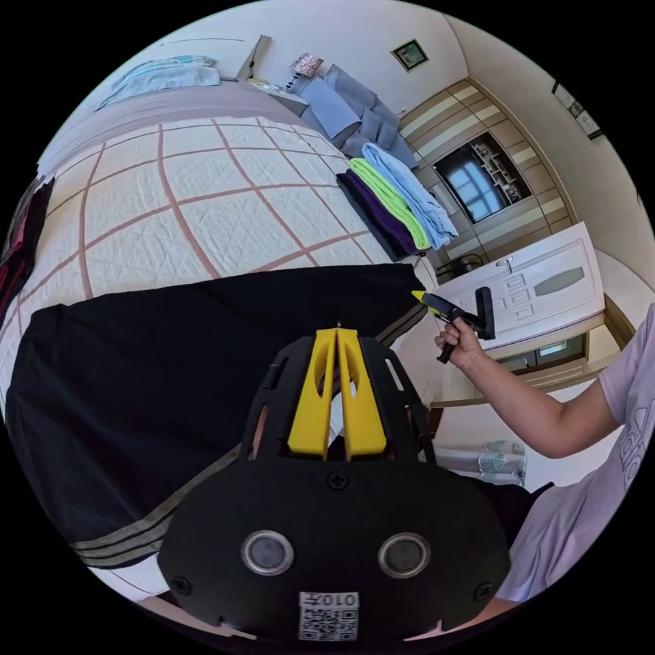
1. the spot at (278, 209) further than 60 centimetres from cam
No
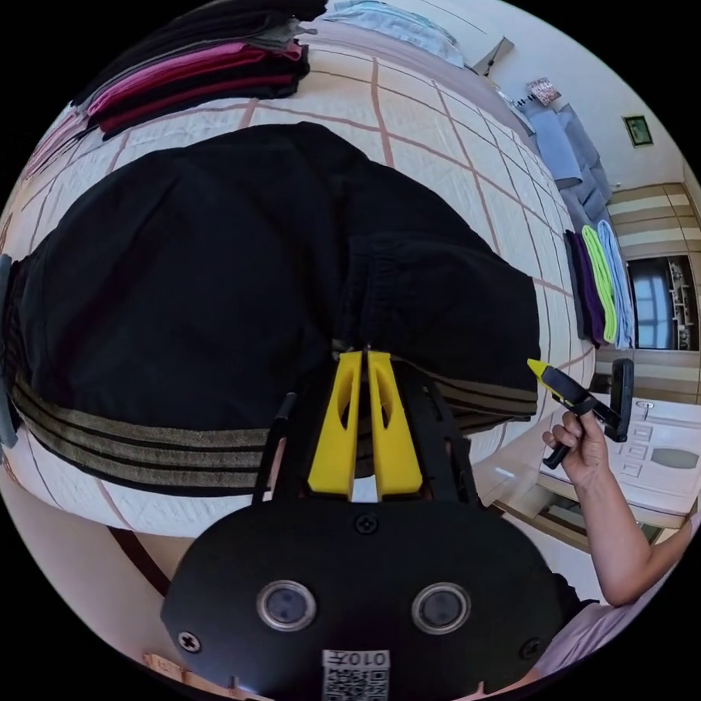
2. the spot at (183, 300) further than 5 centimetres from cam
Yes
